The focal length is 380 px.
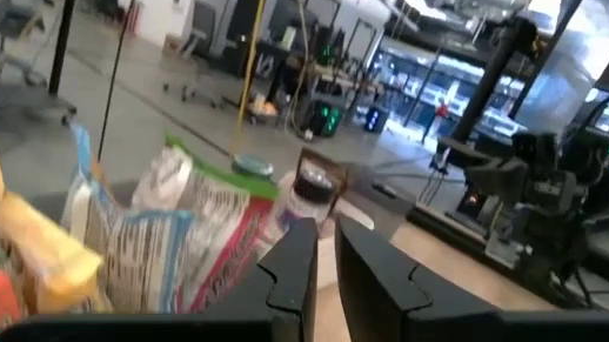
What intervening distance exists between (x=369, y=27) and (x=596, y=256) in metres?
4.804

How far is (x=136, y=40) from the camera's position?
522.5cm

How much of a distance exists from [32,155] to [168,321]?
258.5 centimetres

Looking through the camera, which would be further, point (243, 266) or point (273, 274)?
point (243, 266)

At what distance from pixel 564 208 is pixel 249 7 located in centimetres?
472.5

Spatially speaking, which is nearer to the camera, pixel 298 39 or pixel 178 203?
pixel 178 203

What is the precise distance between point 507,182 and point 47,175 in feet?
7.200

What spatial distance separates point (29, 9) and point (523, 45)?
10.640ft

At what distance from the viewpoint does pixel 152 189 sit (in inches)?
11.20

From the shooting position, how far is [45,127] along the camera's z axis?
2489mm

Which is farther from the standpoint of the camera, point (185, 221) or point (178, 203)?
point (178, 203)

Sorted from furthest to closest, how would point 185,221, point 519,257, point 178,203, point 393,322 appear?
point 519,257
point 178,203
point 185,221
point 393,322

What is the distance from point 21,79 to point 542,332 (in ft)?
11.511

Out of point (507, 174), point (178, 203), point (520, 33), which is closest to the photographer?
point (178, 203)

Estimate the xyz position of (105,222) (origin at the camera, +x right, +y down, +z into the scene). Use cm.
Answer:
(-11.2, 2.9, 20.8)

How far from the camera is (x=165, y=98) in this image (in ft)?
13.968

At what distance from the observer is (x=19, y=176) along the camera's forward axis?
1.867 m

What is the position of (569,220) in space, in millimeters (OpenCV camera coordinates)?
(436, 81, 645)

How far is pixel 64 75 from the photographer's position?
3.522m

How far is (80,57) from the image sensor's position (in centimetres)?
419.5

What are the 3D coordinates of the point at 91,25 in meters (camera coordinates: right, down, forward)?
(-3.054, -2.084, 5.227)

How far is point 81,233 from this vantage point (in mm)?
212

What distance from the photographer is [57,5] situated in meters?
2.296
